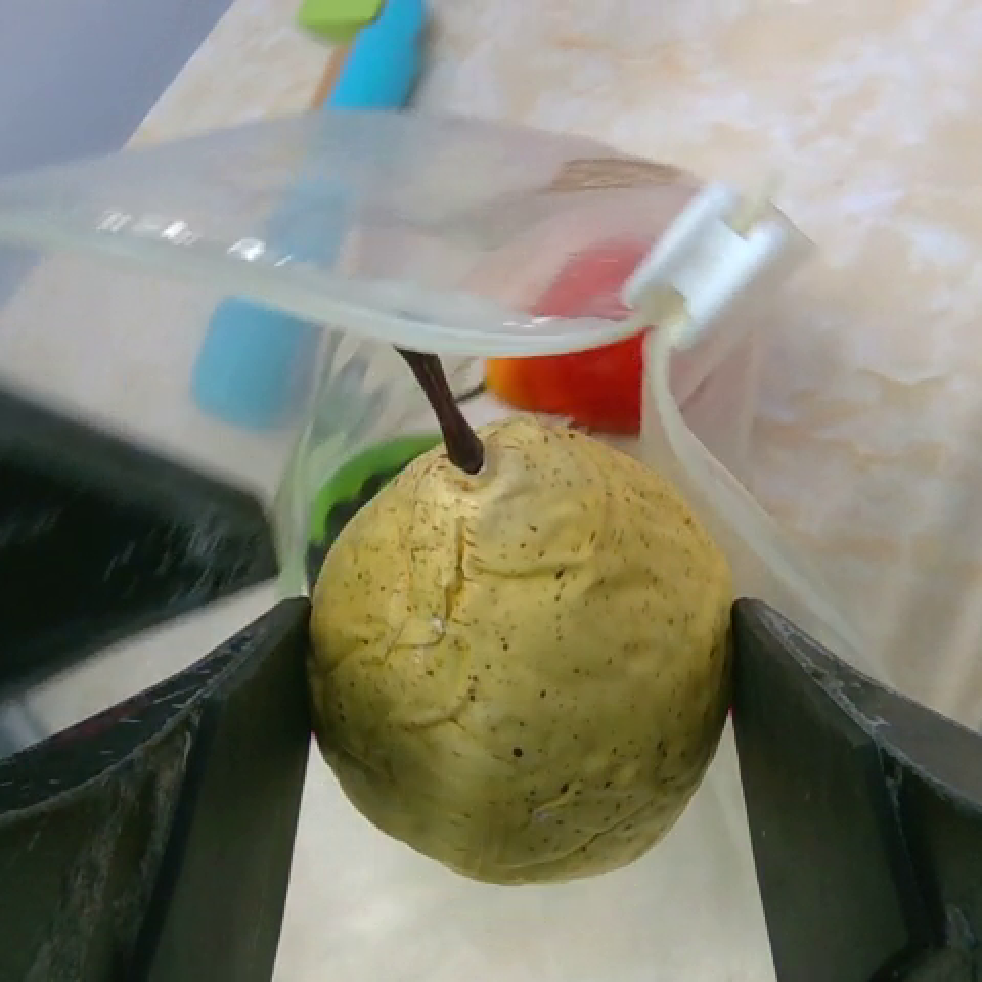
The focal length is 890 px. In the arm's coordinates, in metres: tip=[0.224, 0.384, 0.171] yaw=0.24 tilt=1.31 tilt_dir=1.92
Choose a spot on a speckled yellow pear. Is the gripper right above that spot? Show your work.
Speckled yellow pear: pixel (524, 584)
Where the gripper would land: (529, 619)
Offset right in the picture ≈ 0.012 m
Offset up in the picture ≈ -0.005 m (measured in the arm's xy plane; from this camera angle, the point appears above the landing spot)
Picture right, in the arm's axes = (cos(yaw), sin(yaw)) = (cos(0.24), sin(0.24)) = (0.971, 0.238)
Picture up, in the arm's axes = (-sin(yaw), cos(yaw)) = (-0.238, 0.971)
Move = offset right * picture right + offset up * picture up = 0.012 * (0.971, 0.238) + (-0.005) * (-0.238, 0.971) = (0.013, -0.002) m
Goal = tip + move = (0.224, 0.384) + (0.013, -0.002) = (0.237, 0.382) m
Length of the move = sqrt(0.013^2 + (-0.002)^2) = 0.013 m
Lined up (within 0.02 m)? 0.013 < 0.02, so yes
